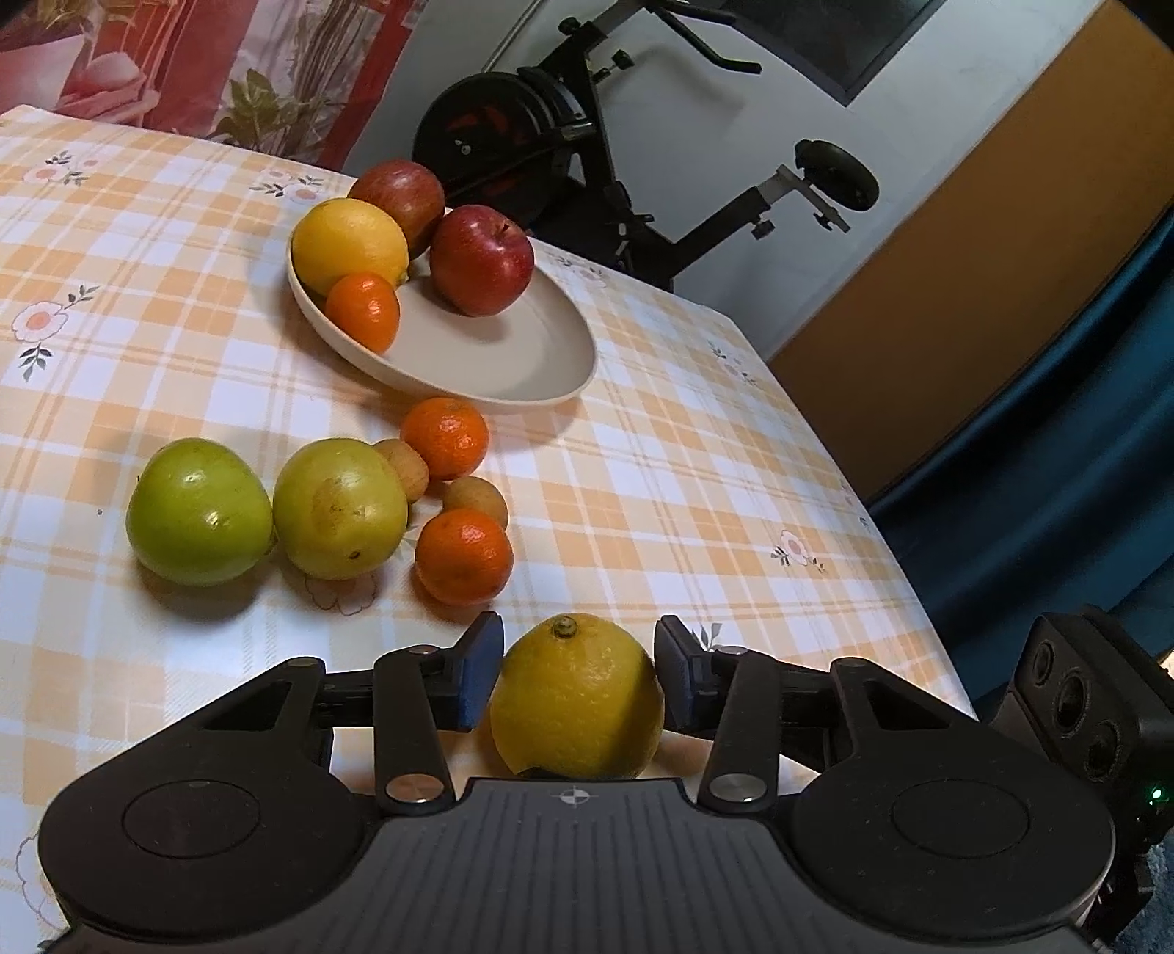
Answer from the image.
Question: Which has less clearance from the photo's top edge, the orange at (462, 551) or the lemon at (344, 236)?
Answer: the lemon

Question: If the camera were focused on the exercise bike at (499, 137), would switching to the orange at (462, 551) mean focusing nearer?
Answer: yes

Question: If pixels are streamed from the bottom row upward, does the orange at (462, 551) arrive after the lemon at (344, 236)?
Answer: no

Question: Should the camera pan right to bring the lemon at (344, 236) to the centre of the shot?
Answer: no

